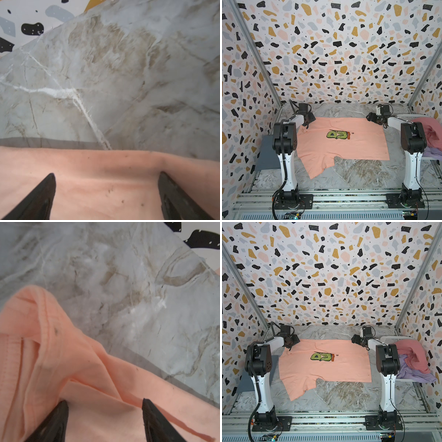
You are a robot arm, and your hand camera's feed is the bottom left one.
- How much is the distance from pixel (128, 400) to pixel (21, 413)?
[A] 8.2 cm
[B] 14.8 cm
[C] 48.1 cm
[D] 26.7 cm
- A
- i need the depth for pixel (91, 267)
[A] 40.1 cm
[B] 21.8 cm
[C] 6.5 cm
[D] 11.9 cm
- D
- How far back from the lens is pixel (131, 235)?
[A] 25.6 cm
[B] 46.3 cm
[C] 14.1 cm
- C
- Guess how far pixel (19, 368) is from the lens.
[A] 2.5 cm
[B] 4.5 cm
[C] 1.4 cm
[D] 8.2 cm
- D
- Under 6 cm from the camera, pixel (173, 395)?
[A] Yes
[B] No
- B
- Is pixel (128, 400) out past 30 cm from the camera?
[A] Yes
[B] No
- B
